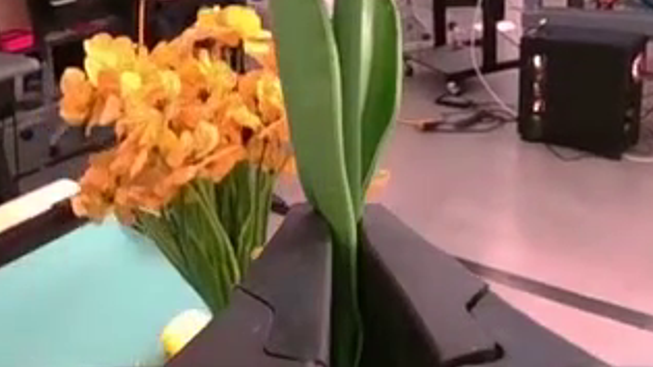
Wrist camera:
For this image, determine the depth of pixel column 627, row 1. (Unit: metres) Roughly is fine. Pixel column 627, row 1 sits about 3.62 metres away.
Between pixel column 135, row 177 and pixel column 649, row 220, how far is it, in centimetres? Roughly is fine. Just about 251 centimetres.
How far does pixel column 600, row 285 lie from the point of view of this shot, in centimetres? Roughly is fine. Pixel column 600, row 285 sits about 218 centimetres away.
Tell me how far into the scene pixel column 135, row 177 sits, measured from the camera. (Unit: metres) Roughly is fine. Around 0.35 metres.
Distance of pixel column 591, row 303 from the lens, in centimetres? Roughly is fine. Estimated at 209 centimetres.
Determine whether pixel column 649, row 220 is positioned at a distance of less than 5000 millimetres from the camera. Yes.
